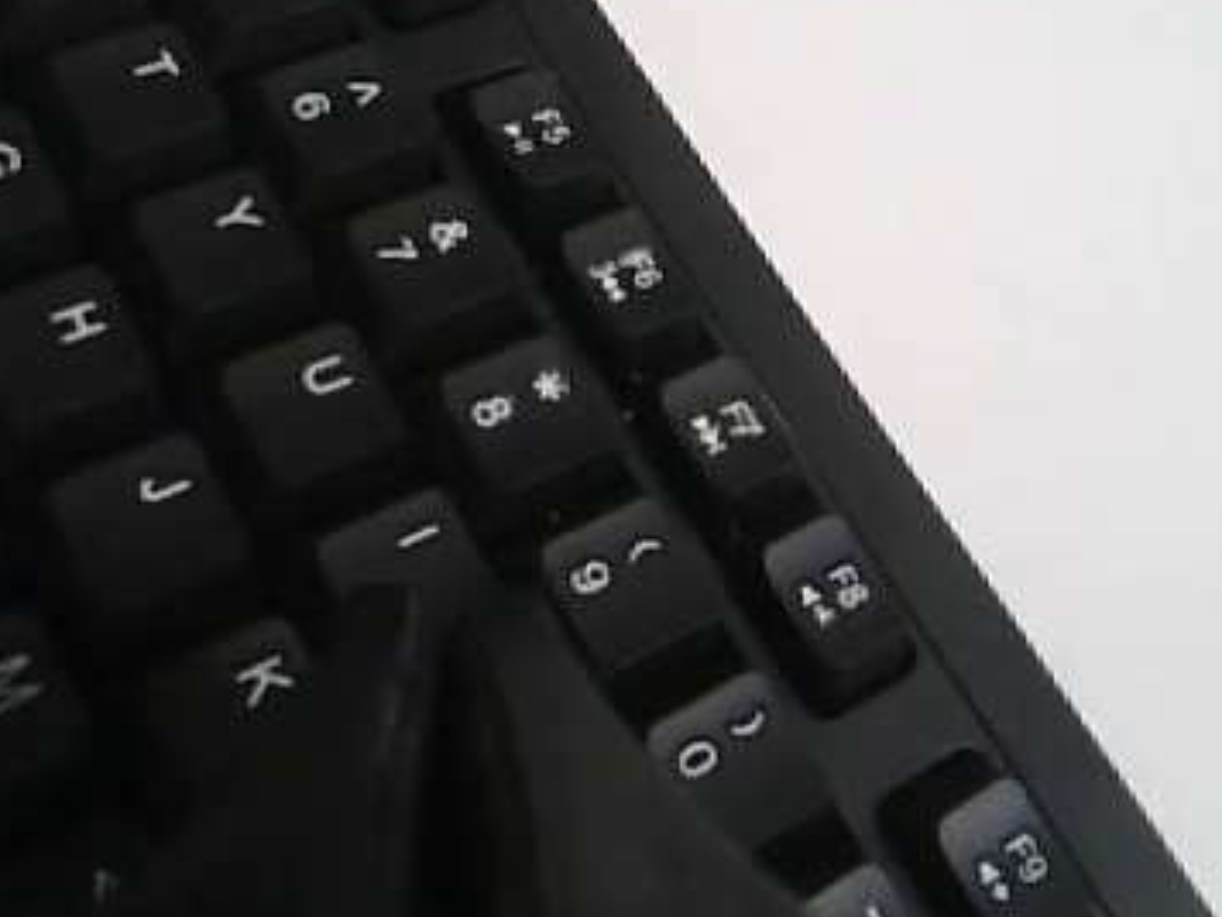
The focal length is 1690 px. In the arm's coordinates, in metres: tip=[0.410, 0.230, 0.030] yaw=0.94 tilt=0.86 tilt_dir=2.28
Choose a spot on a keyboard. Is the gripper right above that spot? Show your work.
Keyboard: pixel (5, 190)
Where the gripper would land: (352, 862)
Offset right in the image ≈ -0.035 m
Offset up in the image ≈ 0.060 m
Image right, in the arm's axes = (cos(yaw), sin(yaw)) = (cos(0.94), sin(0.94)) = (0.590, 0.808)
Image up, in the arm's axes = (-sin(yaw), cos(yaw)) = (-0.808, 0.590)
Move = offset right × image right + offset up × image up = -0.035 × (0.590, 0.808) + 0.060 × (-0.808, 0.590) = (-0.069, 0.007) m
New position = tip + move = (0.410, 0.230) + (-0.069, 0.007) = (0.341, 0.237) m
Distance to move = √((-0.069)² + 0.007²) = 0.069 m
Lined up (within 0.02 m)? 0.069 ≥ 0.02, so no
